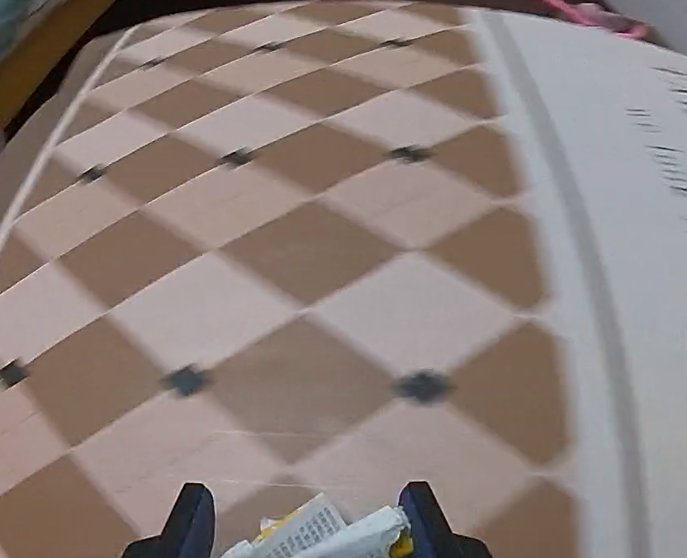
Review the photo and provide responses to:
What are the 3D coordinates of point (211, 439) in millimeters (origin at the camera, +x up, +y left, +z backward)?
(-53, 44, -159)

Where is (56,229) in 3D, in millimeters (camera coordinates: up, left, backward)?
(30, 142, -225)

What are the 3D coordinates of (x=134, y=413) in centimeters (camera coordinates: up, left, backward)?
(-4.7, 7.5, -16.5)

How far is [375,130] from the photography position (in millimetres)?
252

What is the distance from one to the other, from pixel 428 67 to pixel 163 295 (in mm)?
209

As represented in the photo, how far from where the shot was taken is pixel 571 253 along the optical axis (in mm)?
201

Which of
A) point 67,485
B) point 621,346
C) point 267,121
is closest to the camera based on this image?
point 67,485

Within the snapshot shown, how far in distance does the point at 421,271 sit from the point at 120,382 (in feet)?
0.40

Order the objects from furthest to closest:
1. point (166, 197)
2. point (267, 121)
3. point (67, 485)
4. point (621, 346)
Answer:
1. point (267, 121)
2. point (166, 197)
3. point (621, 346)
4. point (67, 485)

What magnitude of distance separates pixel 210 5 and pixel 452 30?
138.2cm

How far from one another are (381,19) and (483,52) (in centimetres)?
8.0

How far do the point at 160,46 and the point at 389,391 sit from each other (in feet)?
1.02

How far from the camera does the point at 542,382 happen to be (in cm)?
16.7

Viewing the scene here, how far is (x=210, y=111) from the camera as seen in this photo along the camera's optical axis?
10.72 inches

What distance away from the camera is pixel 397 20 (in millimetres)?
333

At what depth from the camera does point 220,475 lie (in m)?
0.15

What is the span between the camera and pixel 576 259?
0.654 feet

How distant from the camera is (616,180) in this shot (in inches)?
9.04

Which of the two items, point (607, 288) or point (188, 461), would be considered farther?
point (607, 288)

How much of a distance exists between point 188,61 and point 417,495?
12.41 inches

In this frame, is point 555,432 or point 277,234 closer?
point 555,432

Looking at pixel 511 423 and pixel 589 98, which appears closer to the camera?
pixel 511 423

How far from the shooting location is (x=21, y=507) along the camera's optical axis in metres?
0.14
